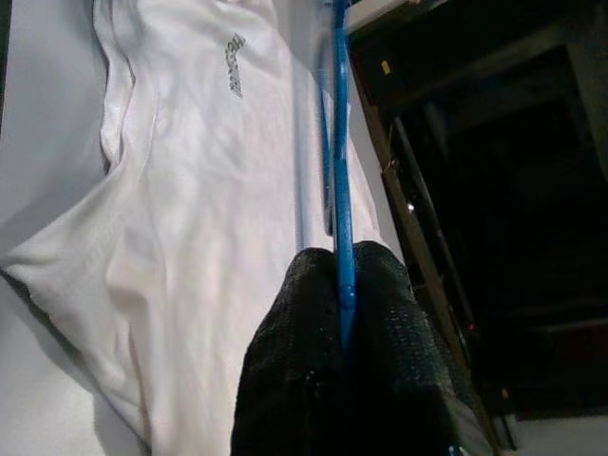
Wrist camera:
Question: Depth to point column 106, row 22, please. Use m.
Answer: Looks like 0.237 meters.

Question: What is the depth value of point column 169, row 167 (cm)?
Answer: Roughly 24.5 centimeters.

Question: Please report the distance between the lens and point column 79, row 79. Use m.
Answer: It's roughly 0.212 meters from the lens.

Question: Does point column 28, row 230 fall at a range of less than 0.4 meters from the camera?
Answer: Yes.

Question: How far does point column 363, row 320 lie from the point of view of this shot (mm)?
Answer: Estimated at 68 millimeters.

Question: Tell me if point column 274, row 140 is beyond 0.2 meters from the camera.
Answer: Yes.

